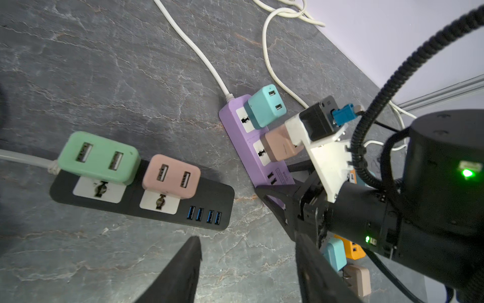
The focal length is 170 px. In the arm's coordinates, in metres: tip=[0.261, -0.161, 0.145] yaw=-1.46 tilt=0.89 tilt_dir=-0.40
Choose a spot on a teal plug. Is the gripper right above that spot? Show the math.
Teal plug: pixel (266, 105)
Where the gripper would land: (191, 225)
Gap right in the picture ≈ 0.067 m
Gap up in the picture ≈ 0.128 m
Picture right, in the arm's axes = (cos(yaw), sin(yaw)) = (cos(-1.46), sin(-1.46)) = (0.111, -0.994)
Picture up, in the arm's axes = (-sin(yaw), cos(yaw)) = (0.994, 0.111)
Move = gap right · picture right + gap up · picture up = 0.067 · (0.111, -0.994) + 0.128 · (0.994, 0.111) = (0.135, -0.052) m
New position = tip + move = (0.261, -0.161) + (0.135, -0.052) = (0.396, -0.213) m
Distance to move = √(0.135² + (-0.052)²) = 0.145 m
Lined up (within 0.02 m)? 0.145 ≥ 0.02, so no
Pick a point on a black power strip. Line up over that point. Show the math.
Black power strip: pixel (209, 191)
Where the gripper would land: (191, 225)
Gap right in the picture ≈ 0.018 m
Gap up in the picture ≈ 0.033 m
Picture right, in the arm's axes = (cos(yaw), sin(yaw)) = (cos(-1.46), sin(-1.46)) = (0.111, -0.994)
Picture up, in the arm's axes = (-sin(yaw), cos(yaw)) = (0.994, 0.111)
Move = gap right · picture right + gap up · picture up = 0.018 · (0.111, -0.994) + 0.033 · (0.994, 0.111) = (0.035, -0.014) m
New position = tip + move = (0.261, -0.161) + (0.035, -0.014) = (0.296, -0.175) m
Distance to move = √(0.035² + (-0.014)²) = 0.038 m
Lined up already (within 0.02 m)? 0.038 ≥ 0.02, so no
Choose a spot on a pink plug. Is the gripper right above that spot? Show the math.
Pink plug: pixel (171, 175)
Where the gripper would land: (191, 225)
Gap right in the picture ≈ -0.032 m
Gap up in the picture ≈ 0.042 m
Picture right, in the arm's axes = (cos(yaw), sin(yaw)) = (cos(-1.46), sin(-1.46)) = (0.111, -0.994)
Picture up, in the arm's axes = (-sin(yaw), cos(yaw)) = (0.994, 0.111)
Move = gap right · picture right + gap up · picture up = -0.032 · (0.111, -0.994) + 0.042 · (0.994, 0.111) = (0.038, 0.036) m
New position = tip + move = (0.261, -0.161) + (0.038, 0.036) = (0.299, -0.125) m
Distance to move = √(0.038² + 0.036²) = 0.052 m
Lined up (within 0.02 m)? 0.052 ≥ 0.02, so no
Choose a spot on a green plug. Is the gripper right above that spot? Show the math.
Green plug: pixel (98, 157)
Where the gripper would land: (191, 225)
Gap right in the picture ≈ -0.079 m
Gap up in the picture ≈ 0.050 m
Picture right, in the arm's axes = (cos(yaw), sin(yaw)) = (cos(-1.46), sin(-1.46)) = (0.111, -0.994)
Picture up, in the arm's axes = (-sin(yaw), cos(yaw)) = (0.994, 0.111)
Move = gap right · picture right + gap up · picture up = -0.079 · (0.111, -0.994) + 0.050 · (0.994, 0.111) = (0.041, 0.084) m
New position = tip + move = (0.261, -0.161) + (0.041, 0.084) = (0.302, -0.077) m
Distance to move = √(0.041² + 0.084²) = 0.093 m
Lined up (within 0.02 m)? 0.093 ≥ 0.02, so no
